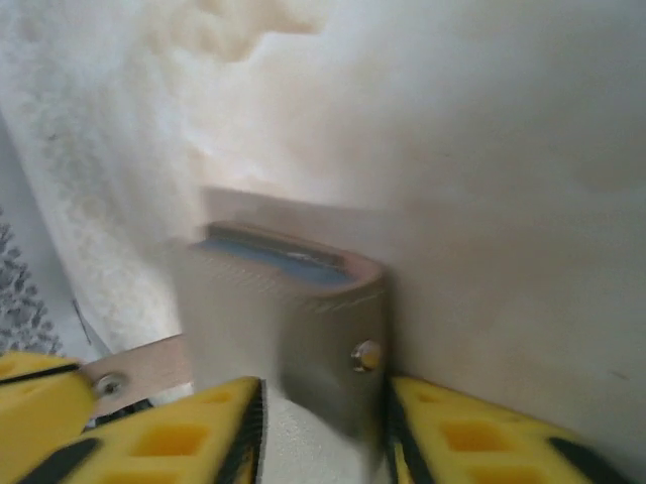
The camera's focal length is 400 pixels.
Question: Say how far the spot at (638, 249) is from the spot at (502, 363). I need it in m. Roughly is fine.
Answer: Approx. 0.03m.

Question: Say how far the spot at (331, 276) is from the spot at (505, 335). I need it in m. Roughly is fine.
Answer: Approx. 0.03m.

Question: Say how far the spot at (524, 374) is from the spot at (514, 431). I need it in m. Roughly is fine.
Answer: Approx. 0.01m.

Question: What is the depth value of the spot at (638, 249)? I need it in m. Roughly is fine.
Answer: Approx. 0.05m.

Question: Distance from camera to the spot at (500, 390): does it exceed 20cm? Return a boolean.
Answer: False

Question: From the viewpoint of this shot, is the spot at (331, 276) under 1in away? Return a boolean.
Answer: False

